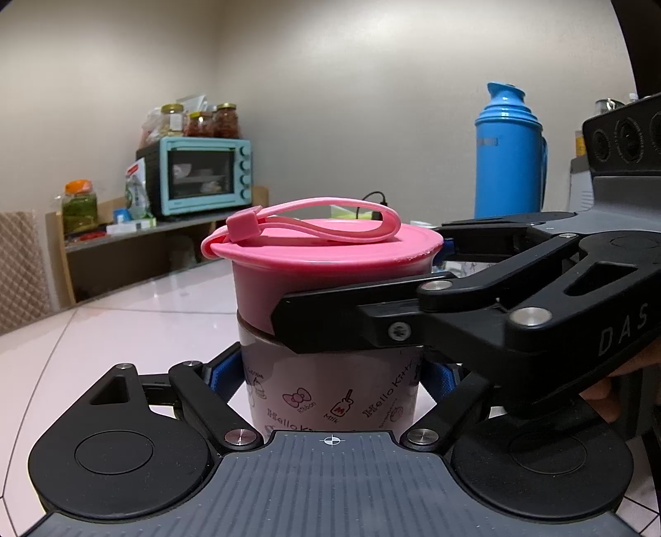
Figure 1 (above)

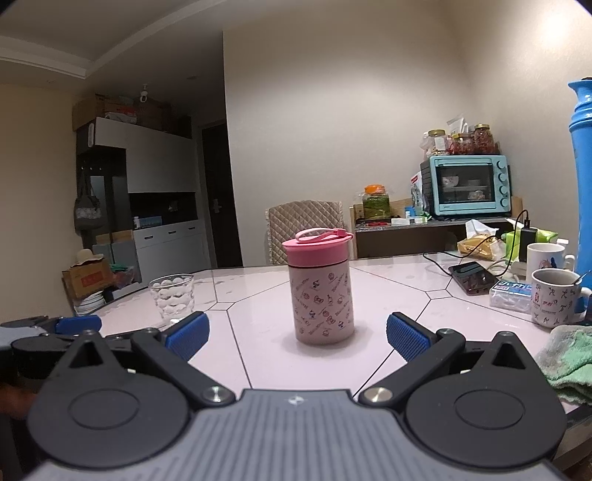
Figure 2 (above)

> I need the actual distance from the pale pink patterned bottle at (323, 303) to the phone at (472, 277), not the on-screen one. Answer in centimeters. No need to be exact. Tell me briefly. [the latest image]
Somewhere around 34 cm.
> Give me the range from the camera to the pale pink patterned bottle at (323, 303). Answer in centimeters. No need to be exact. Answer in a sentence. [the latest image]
It's roughly 34 cm from the lens.
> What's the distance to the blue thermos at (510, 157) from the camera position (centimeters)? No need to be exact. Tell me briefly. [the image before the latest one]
Maybe 41 cm.
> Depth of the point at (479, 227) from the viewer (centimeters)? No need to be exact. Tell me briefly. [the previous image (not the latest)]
Looks like 15 cm.
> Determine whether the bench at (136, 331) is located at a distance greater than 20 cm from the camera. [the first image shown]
yes
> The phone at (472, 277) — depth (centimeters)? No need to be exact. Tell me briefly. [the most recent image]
Estimated at 47 cm.
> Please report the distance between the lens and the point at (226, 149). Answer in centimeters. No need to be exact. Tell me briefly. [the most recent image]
Maybe 316 cm.
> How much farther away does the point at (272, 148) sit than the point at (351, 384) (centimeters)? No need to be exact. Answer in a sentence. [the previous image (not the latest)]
Depth difference is 112 cm.
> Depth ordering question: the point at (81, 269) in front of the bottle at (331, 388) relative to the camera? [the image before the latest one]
no
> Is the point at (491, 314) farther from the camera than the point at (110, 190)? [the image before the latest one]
no
